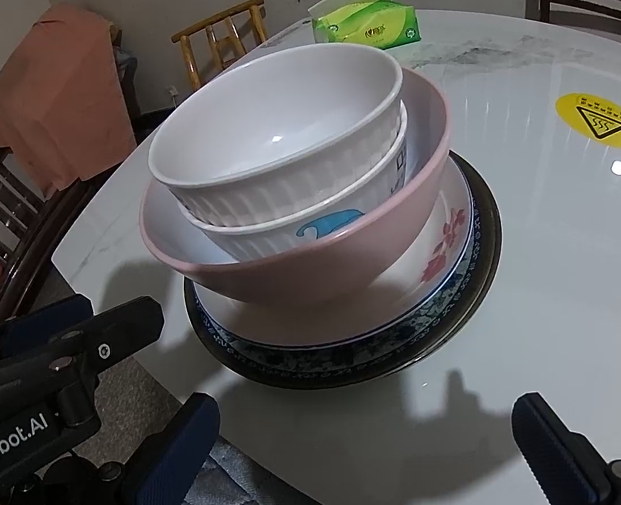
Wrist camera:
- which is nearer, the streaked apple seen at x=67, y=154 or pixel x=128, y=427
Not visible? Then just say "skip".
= skip
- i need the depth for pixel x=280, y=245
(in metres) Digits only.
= 0.129
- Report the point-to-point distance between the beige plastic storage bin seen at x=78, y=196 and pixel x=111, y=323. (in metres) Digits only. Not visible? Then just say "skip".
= skip
